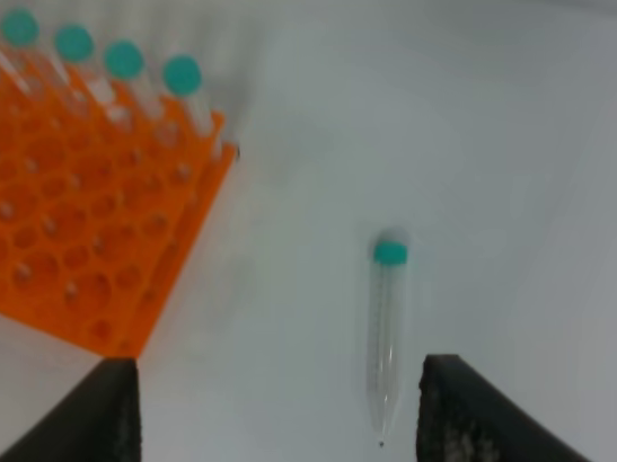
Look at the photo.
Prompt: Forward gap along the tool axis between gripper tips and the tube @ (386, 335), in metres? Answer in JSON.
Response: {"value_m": 0.256}

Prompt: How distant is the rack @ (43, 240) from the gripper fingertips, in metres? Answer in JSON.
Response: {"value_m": 0.317}

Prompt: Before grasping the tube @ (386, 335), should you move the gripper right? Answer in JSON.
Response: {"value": true}

